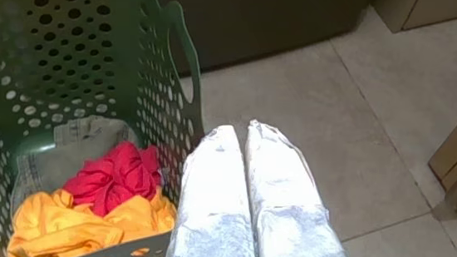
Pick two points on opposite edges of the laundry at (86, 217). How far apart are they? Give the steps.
Actual size ≈ 20.6 cm
Opposite edges: (12, 237), (164, 197)
Apparent size = √((164 - 12)² + (237 - 197)²) = 157 px
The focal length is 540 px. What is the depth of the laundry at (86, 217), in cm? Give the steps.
Depth = focal length · actual size / apparent size = 540 · 20.6 / 157 = 70.9 cm
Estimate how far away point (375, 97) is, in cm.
101.3
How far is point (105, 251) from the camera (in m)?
0.513
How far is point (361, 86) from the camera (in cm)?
102.6
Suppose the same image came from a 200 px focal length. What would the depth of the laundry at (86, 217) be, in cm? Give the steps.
Depth = focal length · actual size / apparent size = 200 · 20.6 / 157 = 26.2 cm
